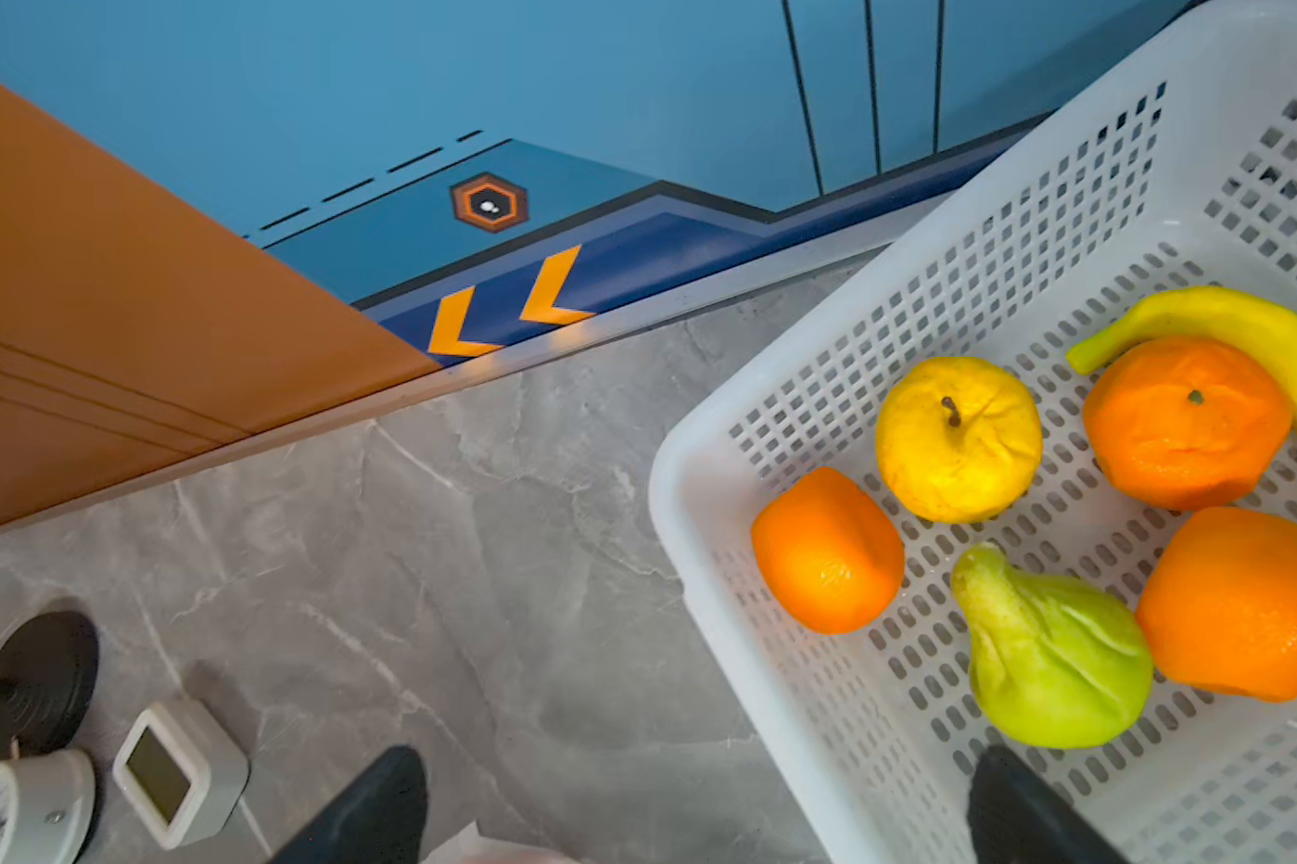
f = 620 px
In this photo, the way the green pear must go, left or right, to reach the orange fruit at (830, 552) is left.
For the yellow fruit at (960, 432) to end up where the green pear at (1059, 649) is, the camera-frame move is 2.5 cm to the right, 8.0 cm down and 3.4 cm back.
